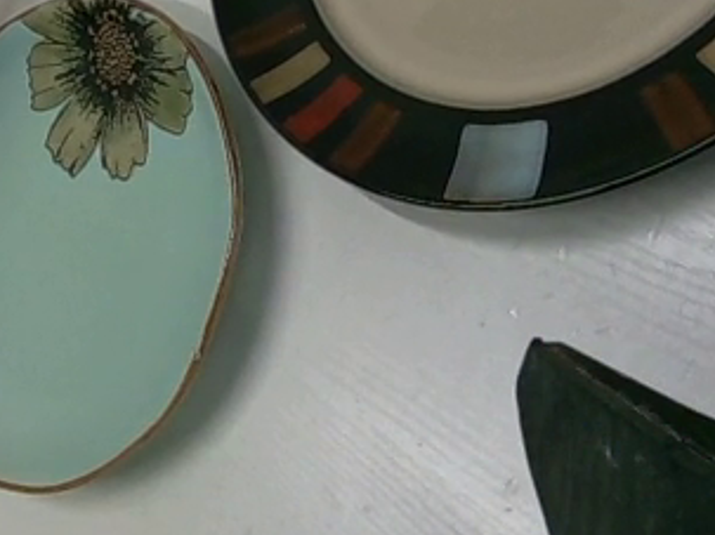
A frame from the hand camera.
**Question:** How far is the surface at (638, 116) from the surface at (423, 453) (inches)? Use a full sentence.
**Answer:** The distance from the surface at (638, 116) to the surface at (423, 453) is 4.5 in.

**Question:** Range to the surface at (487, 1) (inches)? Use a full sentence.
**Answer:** From the lens, the surface at (487, 1) is about 11.3 in away.

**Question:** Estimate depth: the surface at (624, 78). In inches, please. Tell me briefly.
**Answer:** The scene depth at the surface at (624, 78) is 10.2 in.

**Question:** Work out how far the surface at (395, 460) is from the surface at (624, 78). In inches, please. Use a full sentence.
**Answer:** The straight-line distance between the surface at (395, 460) and the surface at (624, 78) is 5.1 in.

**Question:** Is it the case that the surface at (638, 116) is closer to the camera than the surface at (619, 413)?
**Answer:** No.

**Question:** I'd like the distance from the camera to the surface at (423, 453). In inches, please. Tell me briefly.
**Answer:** The depth of the surface at (423, 453) is 11.2 in.

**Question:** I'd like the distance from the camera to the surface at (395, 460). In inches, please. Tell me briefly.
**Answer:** The surface at (395, 460) sits 11.4 in from the camera.

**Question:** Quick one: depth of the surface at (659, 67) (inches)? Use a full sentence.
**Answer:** Along the camera's viewing axis, the surface at (659, 67) is 10.0 in out.

